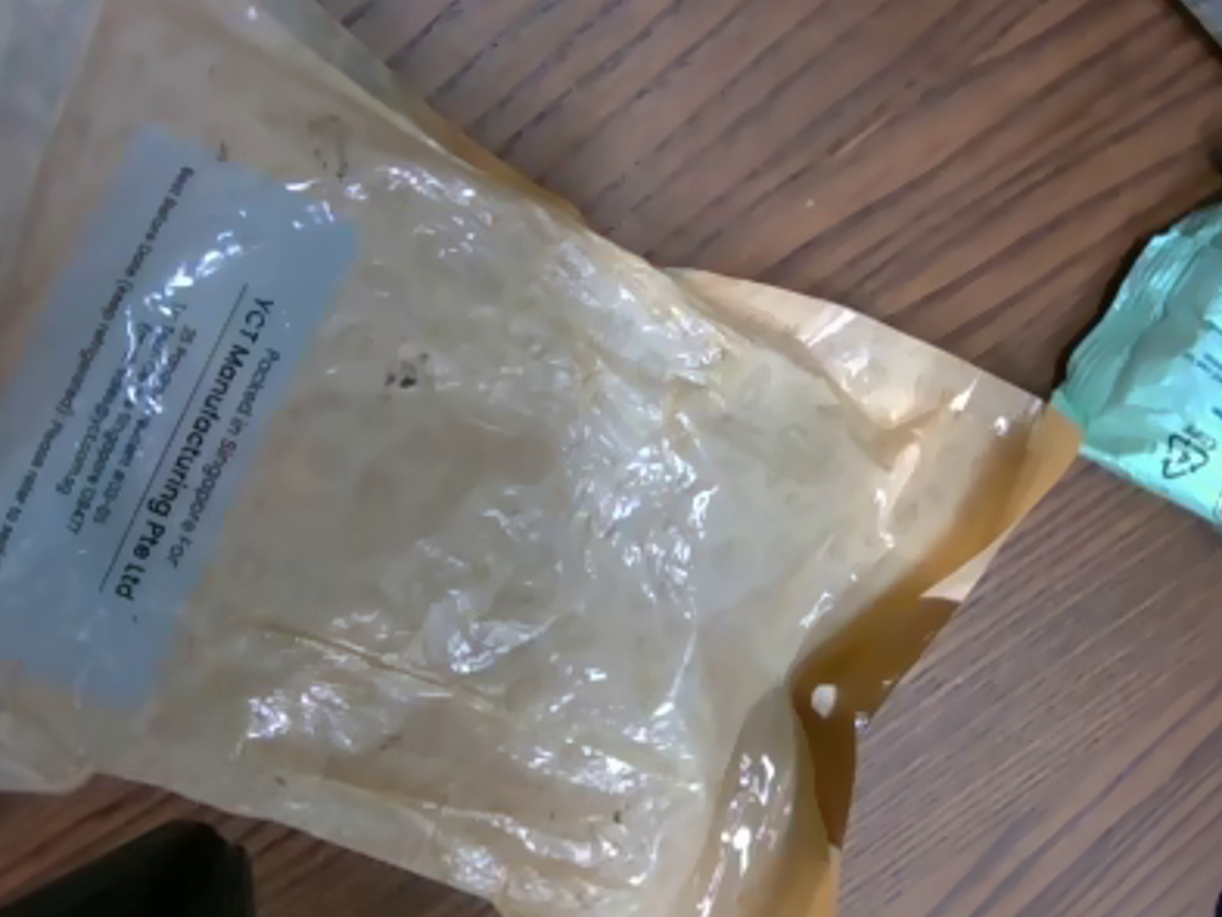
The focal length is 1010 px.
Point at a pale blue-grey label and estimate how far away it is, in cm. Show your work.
Position in the image: (212, 256)
Endpoints: (16, 661), (247, 172)
Size in pixels = √((247 - 16)² + (661 - 172)²) = 541 px
Real size ≈ 7.8 cm
Depth = focal length × real size / size in pixels = 1010 × 7.8 / 541 = 14.6 cm
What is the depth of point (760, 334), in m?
0.18
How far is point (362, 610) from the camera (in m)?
0.16
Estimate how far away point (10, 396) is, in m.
0.14
